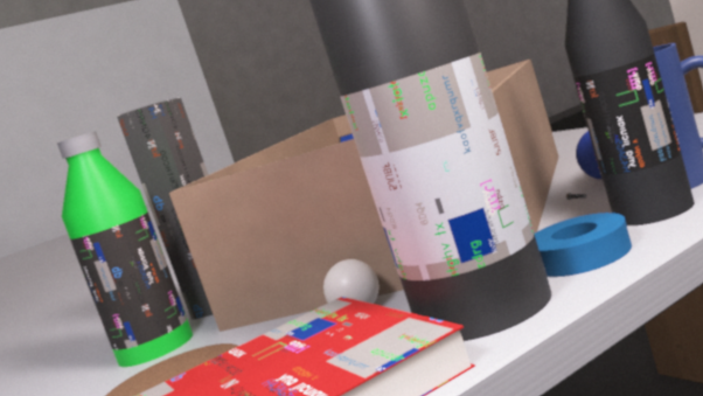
Input: Give the depth of point (535, 180) relative to the camera. Report lengths in m.
Output: It's roughly 0.683 metres from the lens.
Input: So is the ball located at (352, 282) further from the camera than 1 metre, would you say? Reply YES or NO.
Output: NO
Input: Which one is more distant from the lens: point (683, 81) or point (556, 174)?
Output: That would be point (556, 174).
Input: Assess if point (347, 126) is at a larger distance from the camera than point (364, 209). Reply YES or NO.
Output: YES
Input: How far does point (535, 180) sit from point (364, 209)? Report lengths in m.
Output: Approximately 0.184 metres.
Input: How much distance separates the camera from the bottle located at (120, 257)? Report lengths in m.
Output: About 0.623 metres from the camera.
Input: How far off is point (115, 206) from whoever took this picture? Report lengths in m.
Output: Roughly 0.621 metres.
